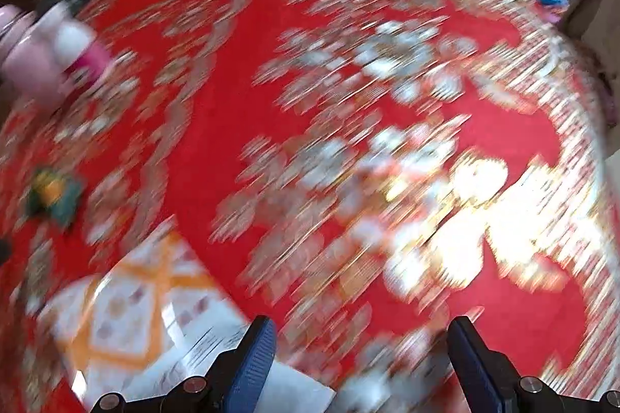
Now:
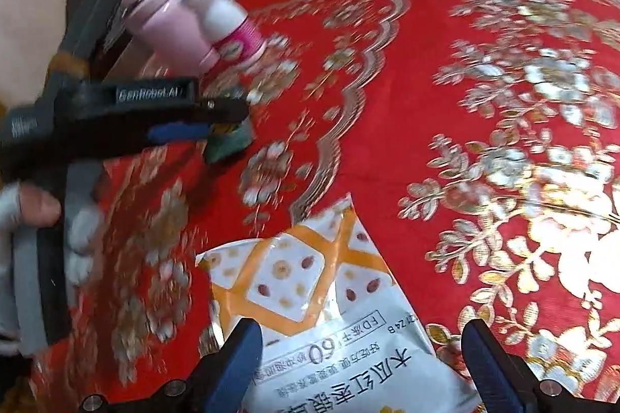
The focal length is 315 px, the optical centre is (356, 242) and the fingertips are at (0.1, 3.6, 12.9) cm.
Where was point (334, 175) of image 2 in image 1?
[163, 197]
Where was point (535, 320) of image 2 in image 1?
[367, 325]
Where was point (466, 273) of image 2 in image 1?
[286, 283]
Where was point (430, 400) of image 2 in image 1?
[285, 404]
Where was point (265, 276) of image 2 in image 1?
[102, 318]
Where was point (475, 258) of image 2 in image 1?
[292, 267]
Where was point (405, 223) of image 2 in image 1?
[224, 238]
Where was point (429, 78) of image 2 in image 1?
[249, 78]
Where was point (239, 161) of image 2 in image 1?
[84, 197]
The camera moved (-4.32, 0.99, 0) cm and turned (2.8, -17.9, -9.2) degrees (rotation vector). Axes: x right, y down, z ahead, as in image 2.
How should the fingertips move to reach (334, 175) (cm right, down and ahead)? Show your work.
Same point in image 1: (163, 197)
Lens distortion: too large to triangulate
Depth ~ 18.5 cm
Right of the camera = (x - centre x) * depth / focal length = (334 - 356) * 18.5 / 315 = -1.3 cm
Down from the camera = (y - centre y) * depth / focal length = (175 - 242) * 18.5 / 315 = -3.9 cm
Offset = (right, down, depth) - fingertips = (-1.3, -3.9, 18.5) - (0.1, 3.6, 12.9) = (-1.4, -7.5, 5.6) cm
Between the fingers? no
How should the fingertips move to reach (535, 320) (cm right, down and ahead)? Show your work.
Same point in image 1: (367, 325)
Lens distortion: too large to triangulate
Depth ~ 12.2 cm
Right of the camera ~ 8.0 cm
Down from the camera ~ 3.5 cm
Offset = (right, down, depth) - fingertips = (8.0, 3.5, 12.2) - (0.1, 3.6, 12.9) = (7.9, -0.1, -0.7) cm
Between the fingers? no
